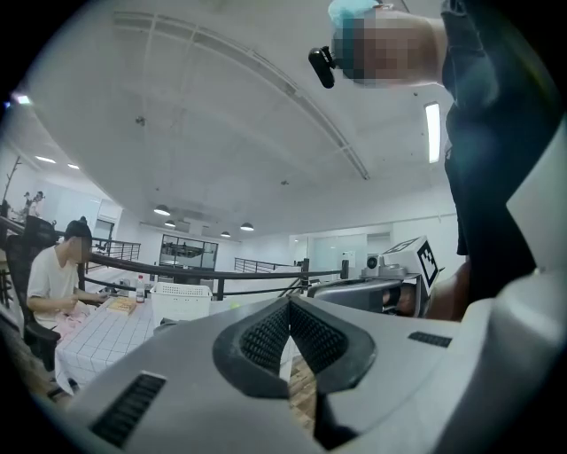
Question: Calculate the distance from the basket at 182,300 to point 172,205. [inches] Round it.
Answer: Approximately 274 in.

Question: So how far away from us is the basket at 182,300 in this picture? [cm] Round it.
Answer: Approximately 57 cm.

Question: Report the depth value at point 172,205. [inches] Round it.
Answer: Approximately 209 in.

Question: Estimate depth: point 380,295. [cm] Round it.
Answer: Approximately 13 cm.

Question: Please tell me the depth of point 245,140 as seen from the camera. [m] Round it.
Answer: Approximately 2.52 m.

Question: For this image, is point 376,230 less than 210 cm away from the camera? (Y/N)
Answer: N.

